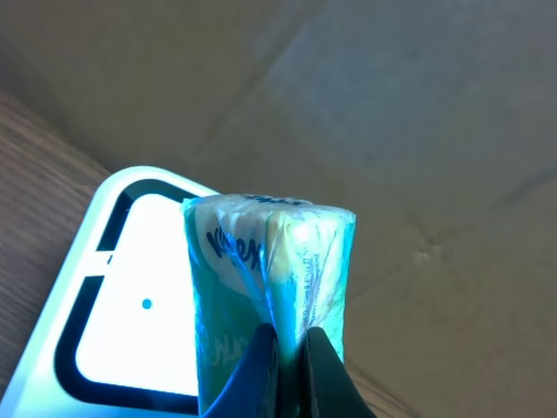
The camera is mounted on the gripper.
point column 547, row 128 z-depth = 17.2 cm.
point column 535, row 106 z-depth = 17.0 cm.
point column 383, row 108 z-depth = 19.4 cm.
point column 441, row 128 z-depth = 18.9 cm.
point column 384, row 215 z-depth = 22.6 cm.
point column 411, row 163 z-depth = 20.4 cm.
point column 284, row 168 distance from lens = 23.2 cm.
